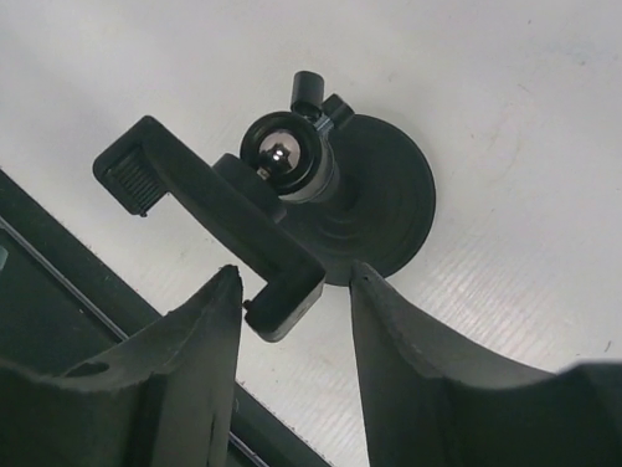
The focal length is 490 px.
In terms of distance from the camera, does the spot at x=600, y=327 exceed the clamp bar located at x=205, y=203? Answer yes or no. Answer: yes
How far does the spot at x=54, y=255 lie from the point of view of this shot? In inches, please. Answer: The spot at x=54, y=255 sits about 14.3 inches away.
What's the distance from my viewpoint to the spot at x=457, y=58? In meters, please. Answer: Somewhere near 0.311 meters.
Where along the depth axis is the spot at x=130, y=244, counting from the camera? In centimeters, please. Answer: Maybe 35.1 centimeters.
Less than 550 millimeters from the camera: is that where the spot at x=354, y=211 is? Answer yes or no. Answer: yes
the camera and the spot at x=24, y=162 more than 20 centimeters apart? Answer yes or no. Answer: yes
